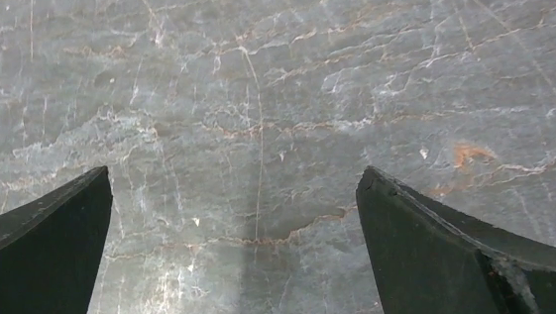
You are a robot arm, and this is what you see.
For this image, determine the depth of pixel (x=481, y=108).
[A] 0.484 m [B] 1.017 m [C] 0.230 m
C

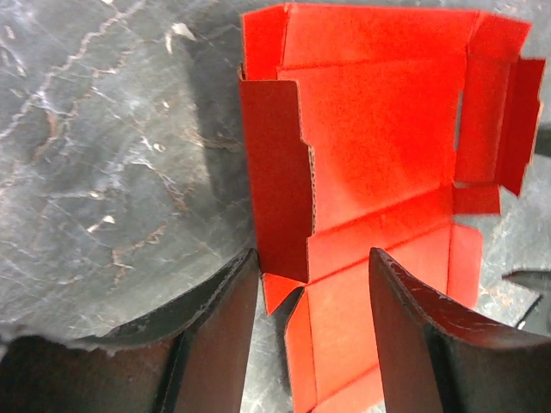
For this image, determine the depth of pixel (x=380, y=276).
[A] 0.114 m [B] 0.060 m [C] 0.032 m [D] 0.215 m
A

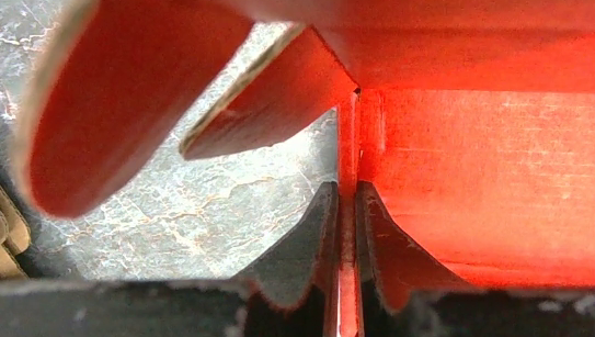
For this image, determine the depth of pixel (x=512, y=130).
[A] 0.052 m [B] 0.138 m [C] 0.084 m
B

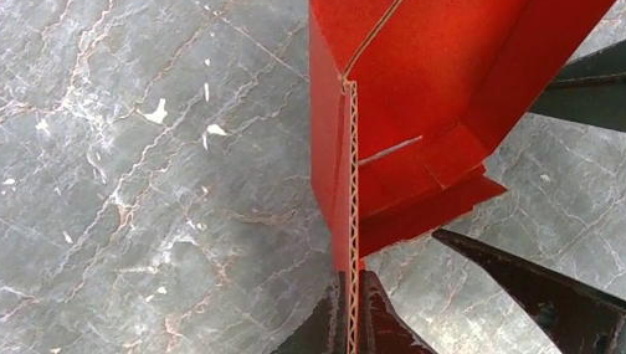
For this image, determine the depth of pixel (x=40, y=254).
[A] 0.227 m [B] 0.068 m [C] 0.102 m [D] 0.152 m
A

